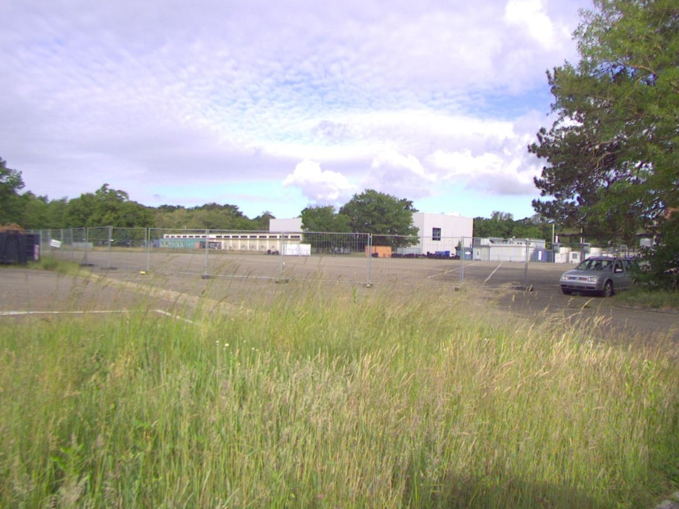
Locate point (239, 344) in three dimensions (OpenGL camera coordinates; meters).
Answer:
(-0.90, -0.79, -5.04)

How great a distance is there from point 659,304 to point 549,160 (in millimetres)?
9998

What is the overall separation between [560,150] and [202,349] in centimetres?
2383

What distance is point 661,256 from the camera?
18128 millimetres

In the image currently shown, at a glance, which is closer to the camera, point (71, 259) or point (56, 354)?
point (56, 354)

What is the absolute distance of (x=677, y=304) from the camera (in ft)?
50.9

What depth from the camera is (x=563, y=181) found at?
24149 millimetres

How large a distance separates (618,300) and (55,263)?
23.6 meters

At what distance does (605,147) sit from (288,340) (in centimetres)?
2348

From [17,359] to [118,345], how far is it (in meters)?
0.69

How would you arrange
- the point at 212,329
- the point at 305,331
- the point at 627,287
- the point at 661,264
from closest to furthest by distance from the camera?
the point at 305,331 → the point at 212,329 → the point at 661,264 → the point at 627,287

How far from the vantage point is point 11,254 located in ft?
90.2

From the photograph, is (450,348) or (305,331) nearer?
(305,331)

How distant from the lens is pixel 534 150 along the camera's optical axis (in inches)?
1004

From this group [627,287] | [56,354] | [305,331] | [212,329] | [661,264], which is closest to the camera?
[56,354]

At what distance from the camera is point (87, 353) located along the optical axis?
4709 mm

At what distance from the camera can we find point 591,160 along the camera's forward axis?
23755 mm

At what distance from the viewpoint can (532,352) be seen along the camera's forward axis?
21.4ft

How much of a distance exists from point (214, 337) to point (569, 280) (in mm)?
17389

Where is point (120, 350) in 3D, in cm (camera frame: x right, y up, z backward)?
(-176, -75, -454)

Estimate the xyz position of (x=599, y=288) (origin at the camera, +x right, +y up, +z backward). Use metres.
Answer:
(9.41, -1.20, -19.60)

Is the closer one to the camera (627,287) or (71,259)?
(627,287)

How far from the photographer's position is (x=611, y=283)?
778 inches
